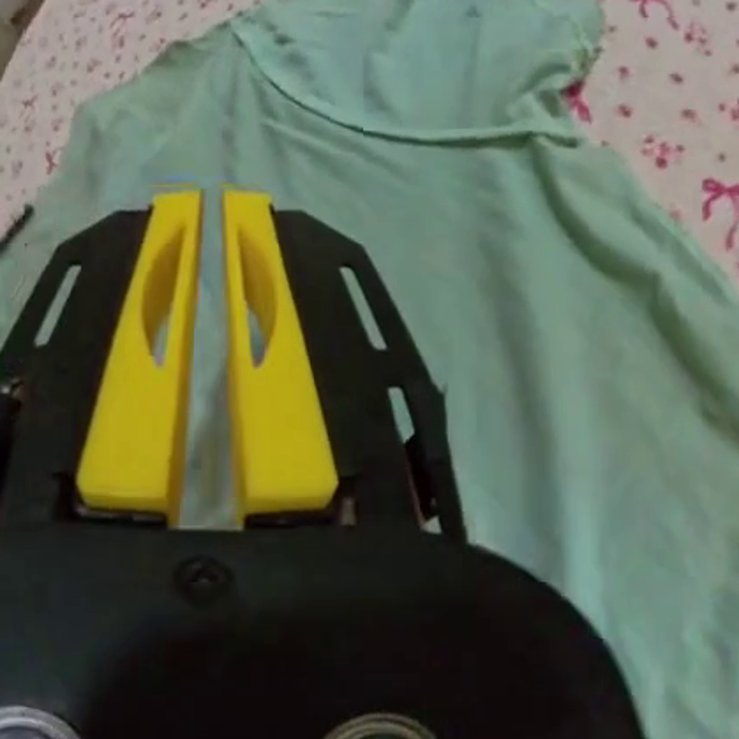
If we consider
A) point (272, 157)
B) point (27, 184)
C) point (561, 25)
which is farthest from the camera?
point (27, 184)

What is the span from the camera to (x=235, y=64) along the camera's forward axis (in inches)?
10.42

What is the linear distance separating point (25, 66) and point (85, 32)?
95 mm

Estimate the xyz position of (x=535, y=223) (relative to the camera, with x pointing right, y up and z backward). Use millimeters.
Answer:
(77, 60, -220)

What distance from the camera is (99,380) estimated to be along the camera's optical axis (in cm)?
7.0

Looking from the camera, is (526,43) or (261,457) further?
(526,43)

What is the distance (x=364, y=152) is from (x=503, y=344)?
0.384 feet

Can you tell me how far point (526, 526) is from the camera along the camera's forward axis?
0.691 ft

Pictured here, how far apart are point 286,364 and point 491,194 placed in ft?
0.584

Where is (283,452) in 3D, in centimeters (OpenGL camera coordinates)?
(-1.2, -1.2, -7.2)

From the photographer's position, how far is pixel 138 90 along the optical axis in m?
0.286

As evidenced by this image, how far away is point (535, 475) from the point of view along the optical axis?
0.695 feet

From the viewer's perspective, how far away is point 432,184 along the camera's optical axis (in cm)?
23.2

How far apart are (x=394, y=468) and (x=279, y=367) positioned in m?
0.024

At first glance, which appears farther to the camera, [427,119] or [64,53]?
[64,53]

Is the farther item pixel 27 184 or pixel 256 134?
pixel 27 184

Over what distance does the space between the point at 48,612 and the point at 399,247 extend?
213 millimetres

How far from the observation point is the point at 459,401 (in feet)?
0.730

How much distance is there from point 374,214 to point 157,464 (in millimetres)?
197

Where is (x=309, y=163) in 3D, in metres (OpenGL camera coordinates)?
(-0.029, 0.108, -0.250)

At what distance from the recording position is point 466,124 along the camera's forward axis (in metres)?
0.229

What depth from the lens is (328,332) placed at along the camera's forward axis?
87 mm

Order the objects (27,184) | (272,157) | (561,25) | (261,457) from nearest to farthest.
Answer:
(261,457) < (561,25) < (272,157) < (27,184)
